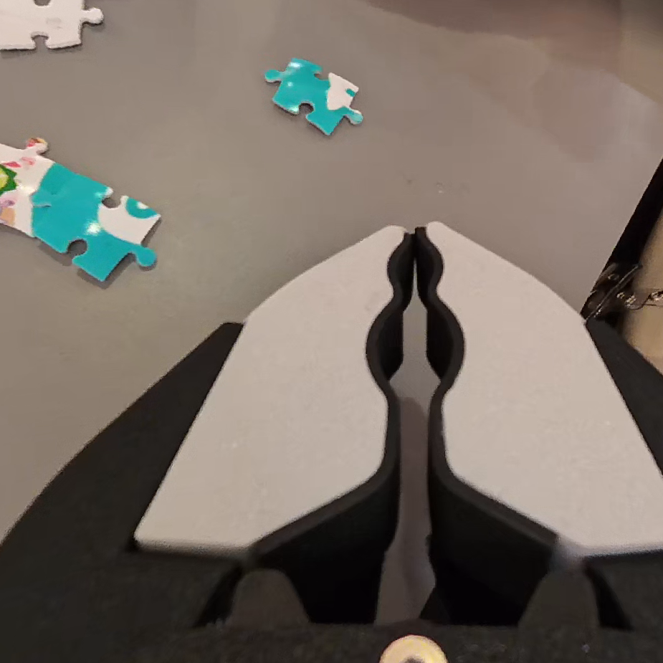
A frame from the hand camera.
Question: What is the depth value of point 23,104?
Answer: The depth at point 23,104 is 20.3 centimetres.

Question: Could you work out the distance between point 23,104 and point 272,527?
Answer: The 3D distance between point 23,104 and point 272,527 comes to 19.1 centimetres.

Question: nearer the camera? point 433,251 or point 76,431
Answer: Between point 76,431 and point 433,251, the nearer to the camera turns out to be point 433,251.

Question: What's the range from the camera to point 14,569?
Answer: Looking through the camera, point 14,569 is about 7.0 centimetres away.

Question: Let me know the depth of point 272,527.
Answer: Relative to the camera, point 272,527 sits at a depth of 6.9 centimetres.

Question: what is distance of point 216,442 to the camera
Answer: Relative to the camera, point 216,442 sits at a depth of 8.0 centimetres.

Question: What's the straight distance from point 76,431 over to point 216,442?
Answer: The real-world distance between point 76,431 and point 216,442 is approximately 10.9 centimetres.

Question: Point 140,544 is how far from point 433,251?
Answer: Point 433,251 and point 140,544 are 7.0 centimetres apart.

